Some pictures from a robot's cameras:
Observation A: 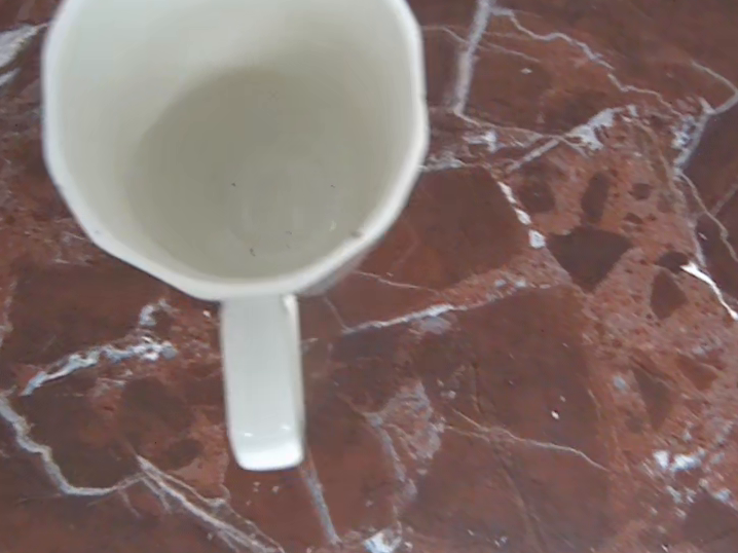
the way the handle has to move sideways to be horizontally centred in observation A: right.
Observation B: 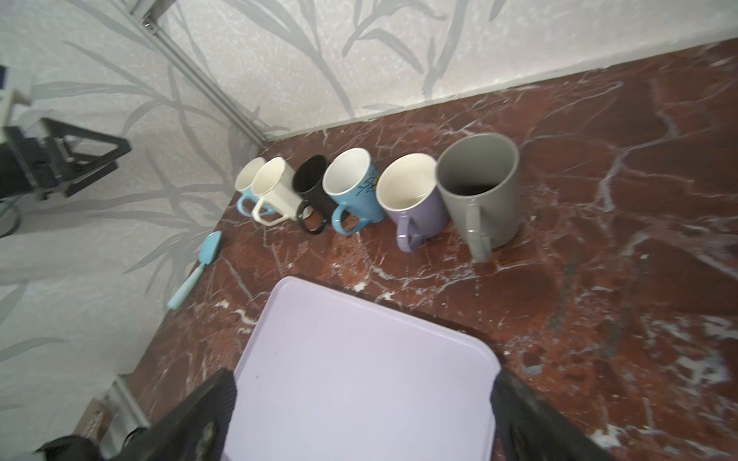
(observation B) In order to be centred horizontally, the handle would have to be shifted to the right.
